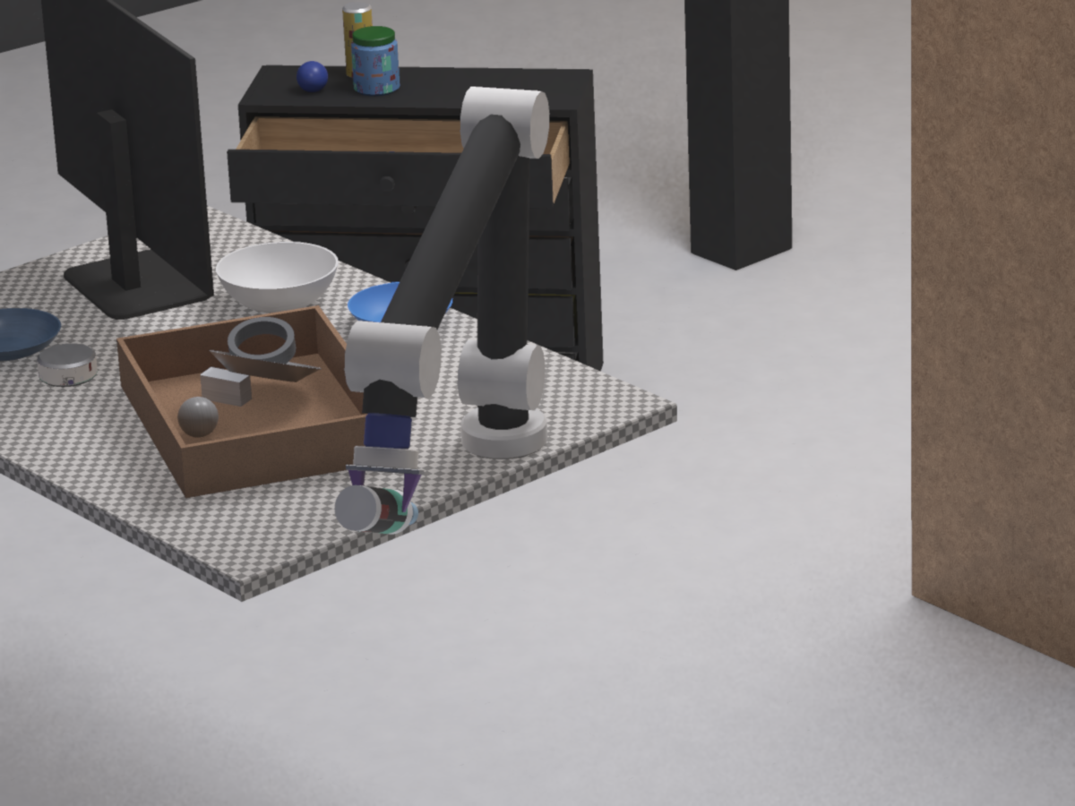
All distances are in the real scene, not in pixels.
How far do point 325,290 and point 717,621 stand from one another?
3.252 ft

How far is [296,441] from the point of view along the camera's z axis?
5348mm

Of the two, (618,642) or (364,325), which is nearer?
(364,325)

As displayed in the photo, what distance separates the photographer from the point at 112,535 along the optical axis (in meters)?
6.852

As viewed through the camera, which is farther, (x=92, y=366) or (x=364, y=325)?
(x=92, y=366)

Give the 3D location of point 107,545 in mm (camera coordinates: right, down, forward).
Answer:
(-743, 247, 6818)

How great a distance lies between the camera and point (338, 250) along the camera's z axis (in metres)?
7.179

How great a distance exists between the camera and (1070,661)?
20.599ft

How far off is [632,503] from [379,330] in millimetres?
2000

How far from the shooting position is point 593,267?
23.850ft

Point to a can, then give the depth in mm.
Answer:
[67,364], 5667 mm

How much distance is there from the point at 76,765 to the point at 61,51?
43.45 inches

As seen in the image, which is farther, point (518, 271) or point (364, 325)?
point (518, 271)

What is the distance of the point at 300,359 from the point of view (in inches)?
225.59

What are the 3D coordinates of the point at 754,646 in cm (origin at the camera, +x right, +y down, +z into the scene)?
(35.2, 39.4, 639.1)

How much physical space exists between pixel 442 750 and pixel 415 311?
1312 millimetres

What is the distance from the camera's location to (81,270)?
19.859 ft

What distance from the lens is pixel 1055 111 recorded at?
593.1 cm
